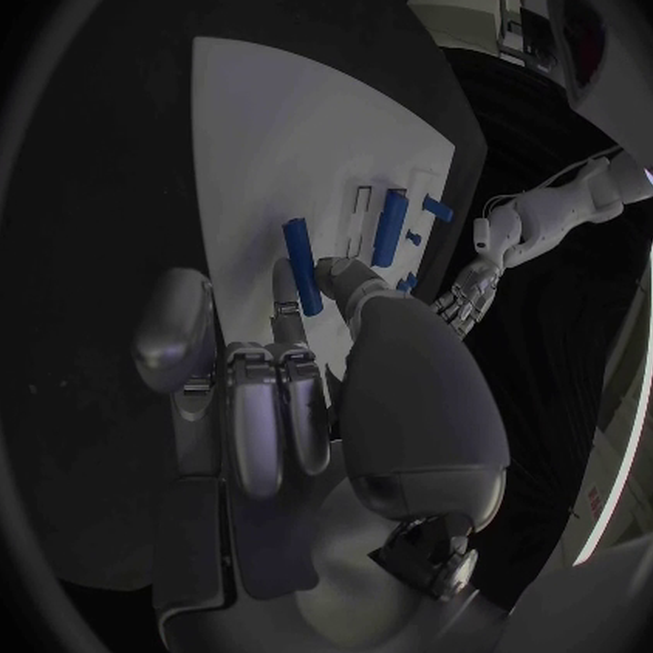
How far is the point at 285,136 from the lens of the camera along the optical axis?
3.99 inches

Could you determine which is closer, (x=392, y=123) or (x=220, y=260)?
(x=220, y=260)

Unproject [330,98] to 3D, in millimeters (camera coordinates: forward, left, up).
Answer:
(105, -2, 119)

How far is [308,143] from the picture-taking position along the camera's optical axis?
113mm

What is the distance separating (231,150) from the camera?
0.085 metres

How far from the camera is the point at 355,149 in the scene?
14.1 cm

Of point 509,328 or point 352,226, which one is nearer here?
point 352,226

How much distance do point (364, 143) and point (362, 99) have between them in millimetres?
29

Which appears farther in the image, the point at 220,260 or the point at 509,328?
the point at 509,328

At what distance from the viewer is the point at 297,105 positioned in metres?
0.095

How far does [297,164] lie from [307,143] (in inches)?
0.51

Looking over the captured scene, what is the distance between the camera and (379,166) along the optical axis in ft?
0.558

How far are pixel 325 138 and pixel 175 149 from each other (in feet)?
0.308

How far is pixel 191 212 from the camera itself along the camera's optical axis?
0.089 metres

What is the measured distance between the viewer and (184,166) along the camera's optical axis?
7.5 cm

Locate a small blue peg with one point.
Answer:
[300, 266]

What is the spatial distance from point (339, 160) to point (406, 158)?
0.351ft

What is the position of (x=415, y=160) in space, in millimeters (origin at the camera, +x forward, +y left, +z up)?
(206, -106, 160)
